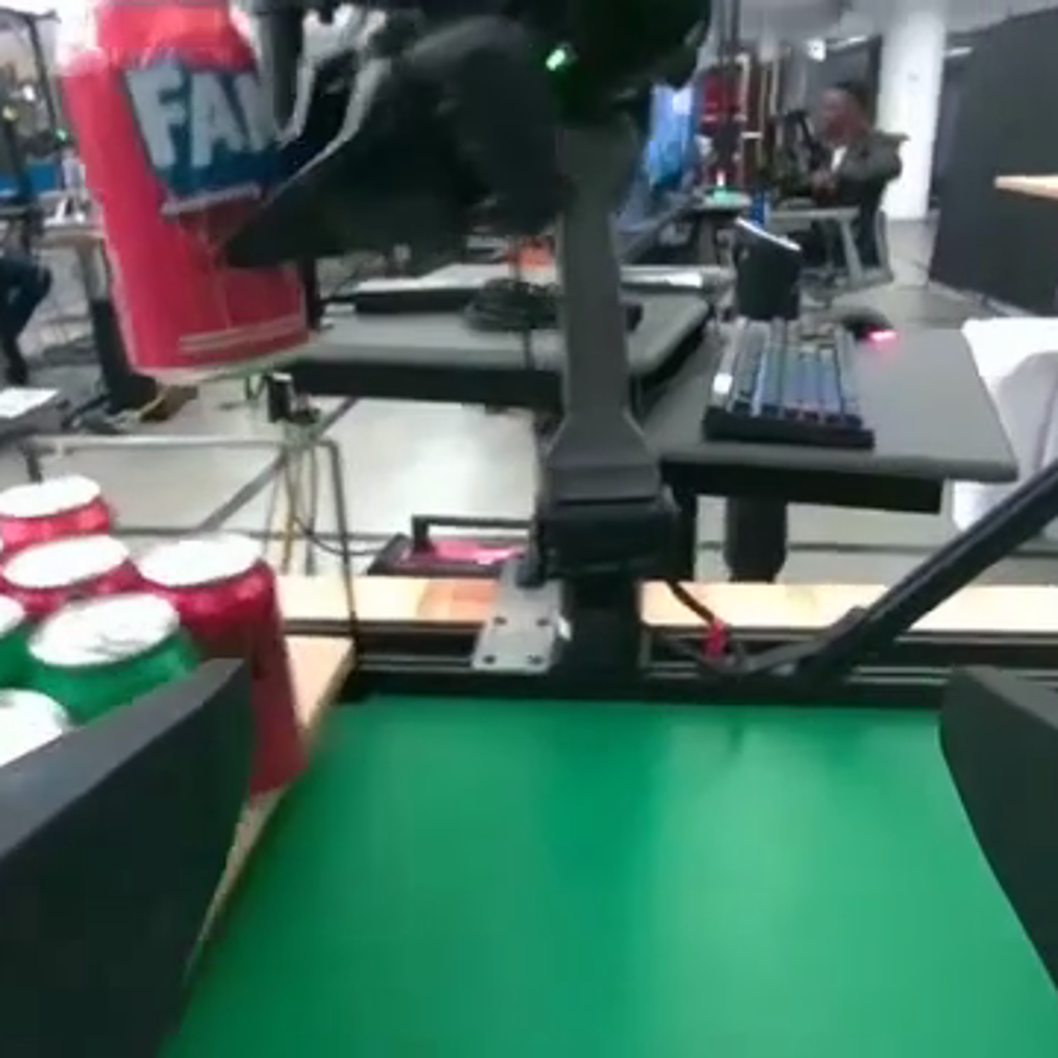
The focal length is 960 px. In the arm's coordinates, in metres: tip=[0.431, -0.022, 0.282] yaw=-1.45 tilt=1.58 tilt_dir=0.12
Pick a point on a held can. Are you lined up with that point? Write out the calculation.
Held can: at (171, 177)
Where the gripper would land, going straight down: below the image
Gap right in the image ≈ -0.119 m
Gap up in the image ≈ 0.225 m
Image right, in the arm's axes = (cos(yaw), sin(yaw)) = (cos(-1.45), sin(-1.45)) = (0.121, -0.993)
Image up, in the arm's axes = (-sin(yaw), cos(yaw)) = (0.993, 0.121)
Move = gap right · image right + gap up · image up = -0.119 · (0.121, -0.993) + 0.225 · (0.993, 0.121) = (0.209, 0.145) m
Target = tip + move = (0.431, -0.022) + (0.209, 0.145) = (0.640, 0.123) m
Distance to move = √(0.209² + 0.145²) = 0.254 m
Lined up (within 0.02 m)? 0.254 ≥ 0.02, so no
